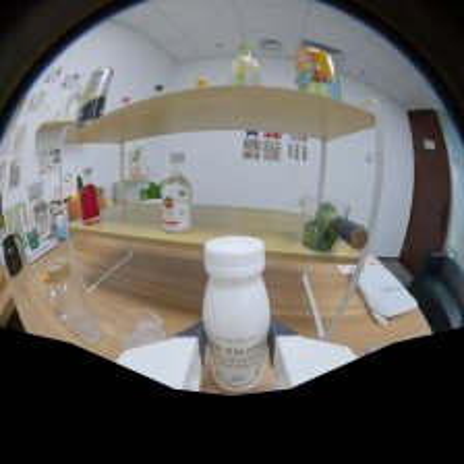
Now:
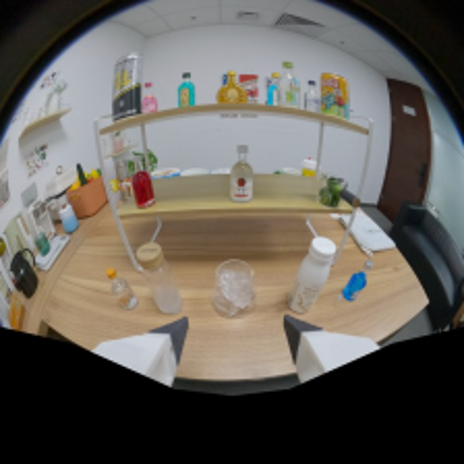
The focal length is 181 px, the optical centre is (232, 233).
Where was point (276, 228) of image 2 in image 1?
hidden
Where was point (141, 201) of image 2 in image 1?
[85, 217]
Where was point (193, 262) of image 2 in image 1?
[137, 301]
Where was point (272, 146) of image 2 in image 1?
[293, 193]
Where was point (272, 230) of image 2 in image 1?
hidden
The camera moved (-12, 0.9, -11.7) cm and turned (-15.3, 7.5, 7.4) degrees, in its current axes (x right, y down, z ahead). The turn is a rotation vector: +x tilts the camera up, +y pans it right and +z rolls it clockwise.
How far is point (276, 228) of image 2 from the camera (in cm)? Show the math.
In image 1: hidden, so can't triangulate
Depth by eye ≈ 53.2 cm
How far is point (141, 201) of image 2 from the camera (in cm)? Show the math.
In image 1: (85, 217)
Lens distortion: too large to triangulate
Depth by eye ≈ 30.3 cm
